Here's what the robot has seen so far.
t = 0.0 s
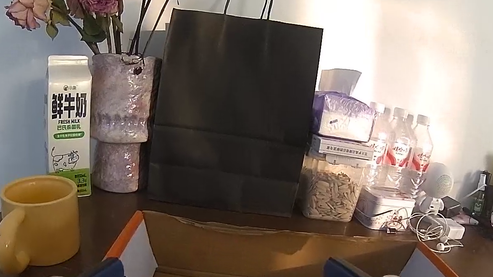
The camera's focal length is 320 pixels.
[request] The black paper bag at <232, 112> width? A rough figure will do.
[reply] ~25 centimetres
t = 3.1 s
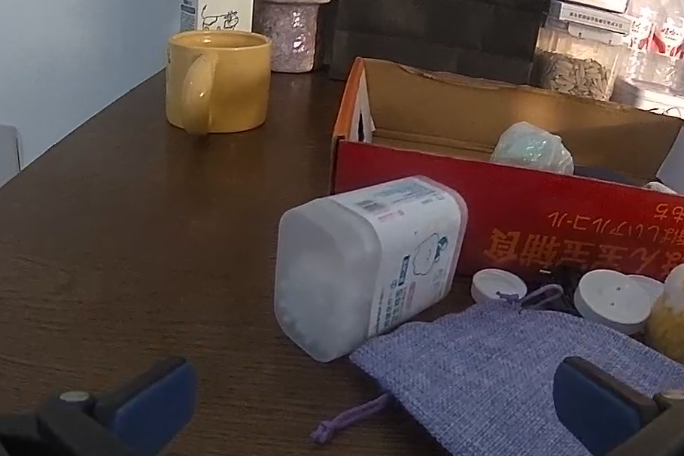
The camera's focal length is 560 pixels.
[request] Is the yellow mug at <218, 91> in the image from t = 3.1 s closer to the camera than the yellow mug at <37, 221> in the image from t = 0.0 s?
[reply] no
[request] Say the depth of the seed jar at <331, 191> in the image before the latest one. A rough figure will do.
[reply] ~52 centimetres
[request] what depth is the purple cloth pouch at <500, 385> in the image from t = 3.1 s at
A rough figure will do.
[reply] ~20 centimetres
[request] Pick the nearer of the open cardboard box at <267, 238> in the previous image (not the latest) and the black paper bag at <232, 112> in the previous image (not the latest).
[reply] the open cardboard box
